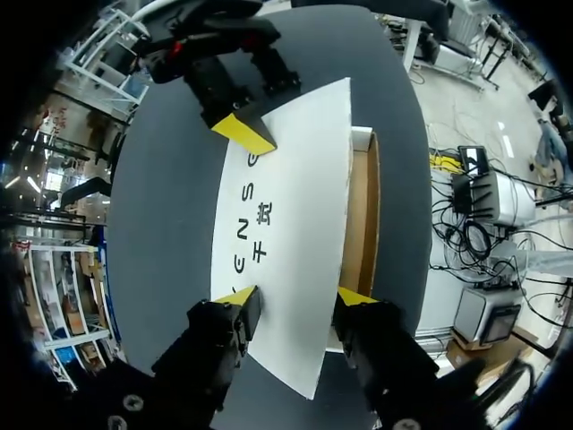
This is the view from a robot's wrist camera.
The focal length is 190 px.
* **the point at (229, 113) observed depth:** 9 centimeters
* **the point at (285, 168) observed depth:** 12 centimeters
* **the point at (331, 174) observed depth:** 9 centimeters
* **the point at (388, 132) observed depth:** 18 centimeters
